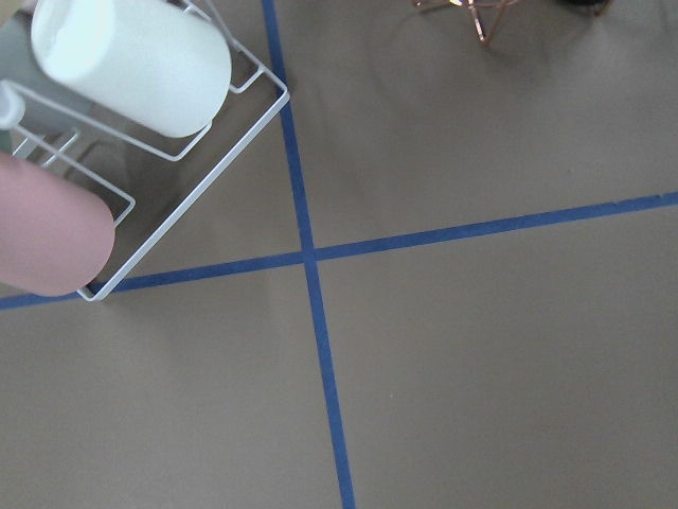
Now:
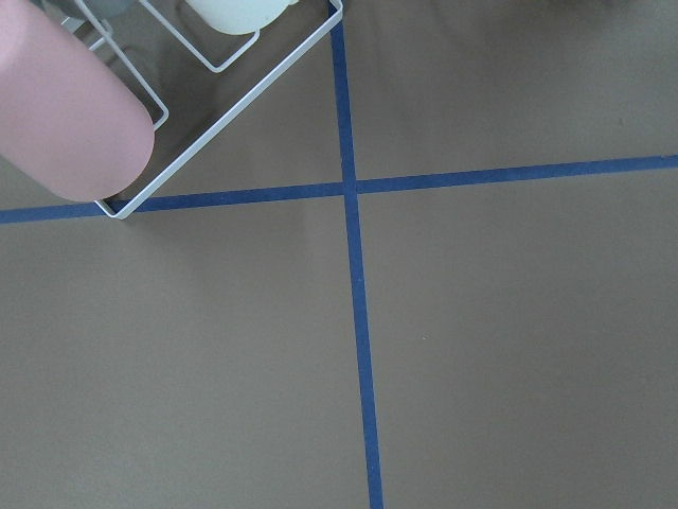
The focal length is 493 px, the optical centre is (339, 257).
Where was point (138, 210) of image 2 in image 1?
[114, 291]
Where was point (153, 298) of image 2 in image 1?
[132, 373]
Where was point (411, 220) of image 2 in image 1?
[369, 283]
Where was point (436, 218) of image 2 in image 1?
[394, 280]
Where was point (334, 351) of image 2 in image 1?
[304, 414]
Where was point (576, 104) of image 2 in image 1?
[522, 158]
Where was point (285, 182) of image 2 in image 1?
[248, 256]
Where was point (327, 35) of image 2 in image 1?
[277, 116]
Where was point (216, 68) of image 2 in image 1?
[175, 157]
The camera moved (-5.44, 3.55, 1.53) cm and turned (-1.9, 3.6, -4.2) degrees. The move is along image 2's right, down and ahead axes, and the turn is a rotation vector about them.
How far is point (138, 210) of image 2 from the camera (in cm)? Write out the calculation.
Match in image 1: (114, 291)
Lens distortion: small
With the camera's turn undone = (114, 291) rotated by (1.9, -3.6, 4.2) degrees = (74, 257)
Disparity in x = 74 - 138 = -64 px
Pixels from centre = 74 - 339 = -265 px
Depth = (focal length · move right - pixels from centre · move ahead) / disparity = (493 · (-5.44) - (-265) · 1.53) / (-64) = (-2681.92 - (-405.45)) / (-64) = -2276.47 / (-64) = 35.6 cm
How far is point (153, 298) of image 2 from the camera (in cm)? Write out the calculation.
Match in image 1: (132, 373)
Lens distortion: small
With the camera's turn undone = (132, 373) rotated by (1.9, -3.6, 4.2) degrees = (88, 342)
Disparity in x = 88 - 153 = -65 px
Pixels from centre = 88 - 339 = -251 px
Depth = (focal length · move right - pixels from centre · move ahead) / disparity = (493 · (-5.44) - (-251) · 1.53) / (-65) = (-2681.92 - (-384.03)) / (-65) = -2297.89 / (-65) = 35.4 cm
